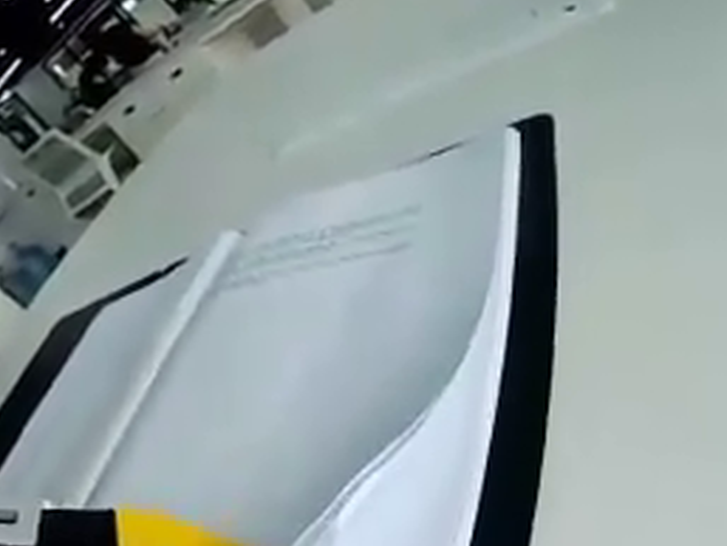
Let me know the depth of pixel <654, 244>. 18.4 centimetres.
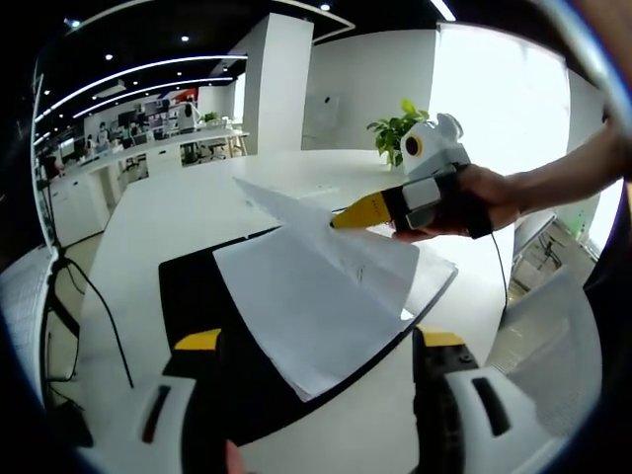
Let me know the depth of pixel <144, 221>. 41.0 centimetres.
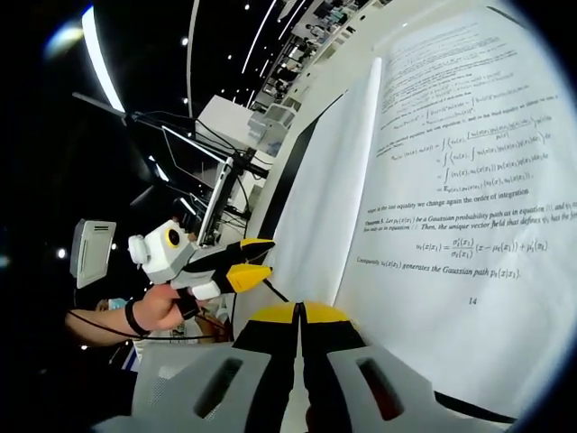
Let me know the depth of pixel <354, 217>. 11.9 centimetres.
